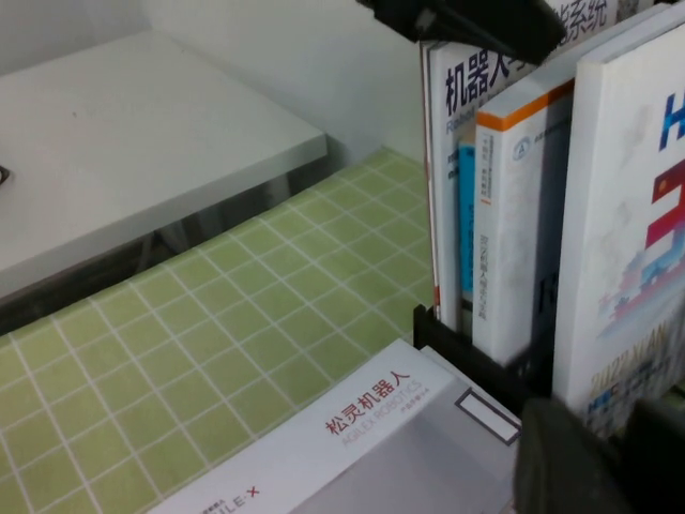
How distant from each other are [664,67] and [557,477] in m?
0.307

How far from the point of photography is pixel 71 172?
896 mm

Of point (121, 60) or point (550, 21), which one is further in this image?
point (121, 60)

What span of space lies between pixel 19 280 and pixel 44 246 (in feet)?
0.154

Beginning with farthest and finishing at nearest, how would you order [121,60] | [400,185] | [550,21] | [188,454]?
1. [121,60]
2. [400,185]
3. [188,454]
4. [550,21]

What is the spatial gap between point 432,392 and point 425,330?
6.1cm

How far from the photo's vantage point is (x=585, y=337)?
1.331ft

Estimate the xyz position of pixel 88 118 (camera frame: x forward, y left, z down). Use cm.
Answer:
(102.3, 38.5, -23.0)

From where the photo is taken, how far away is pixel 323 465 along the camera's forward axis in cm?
37.9

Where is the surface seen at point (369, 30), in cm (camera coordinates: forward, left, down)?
(77.2, -4.3, -27.8)

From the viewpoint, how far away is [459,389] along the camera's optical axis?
0.416 meters

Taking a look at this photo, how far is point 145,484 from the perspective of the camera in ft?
1.700

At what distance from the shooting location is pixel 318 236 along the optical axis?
0.724 m

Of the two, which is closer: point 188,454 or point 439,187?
point 439,187

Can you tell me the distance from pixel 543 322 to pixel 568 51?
0.177 m

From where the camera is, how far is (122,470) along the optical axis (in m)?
0.532

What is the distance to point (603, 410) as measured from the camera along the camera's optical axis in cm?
46.8

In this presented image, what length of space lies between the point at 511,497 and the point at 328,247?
0.394 meters

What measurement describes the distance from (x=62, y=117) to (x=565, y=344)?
2.953 feet

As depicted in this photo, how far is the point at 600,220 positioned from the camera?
35.8cm

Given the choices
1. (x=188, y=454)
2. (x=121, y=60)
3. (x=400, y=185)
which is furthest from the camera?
(x=121, y=60)

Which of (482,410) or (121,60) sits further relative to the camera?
(121,60)

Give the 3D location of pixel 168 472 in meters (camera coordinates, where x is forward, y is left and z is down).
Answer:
(0.524, 0.133, 0.168)
